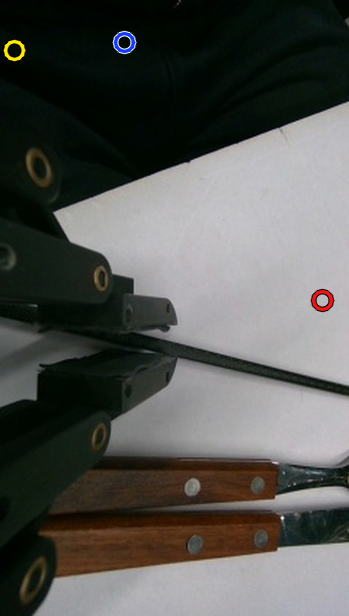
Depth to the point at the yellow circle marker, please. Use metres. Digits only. 0.163
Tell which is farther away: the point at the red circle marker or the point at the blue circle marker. point at the blue circle marker
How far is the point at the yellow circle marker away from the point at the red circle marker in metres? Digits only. 0.200
